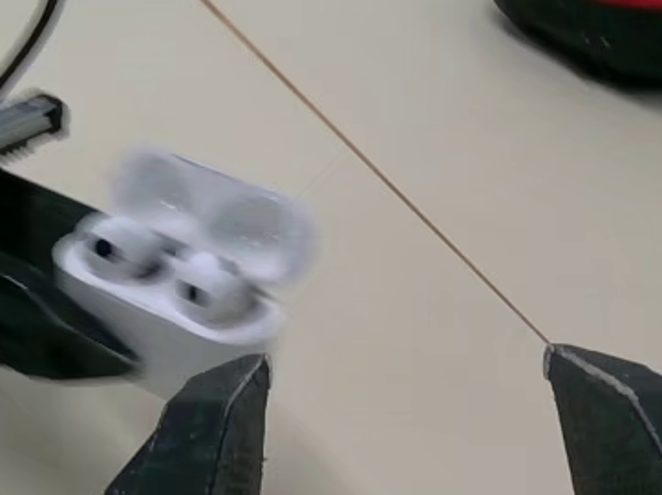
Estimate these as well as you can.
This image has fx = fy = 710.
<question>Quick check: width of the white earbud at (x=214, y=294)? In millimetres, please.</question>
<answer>~17 mm.</answer>
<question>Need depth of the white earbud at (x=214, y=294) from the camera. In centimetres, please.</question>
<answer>~15.0 cm.</answer>
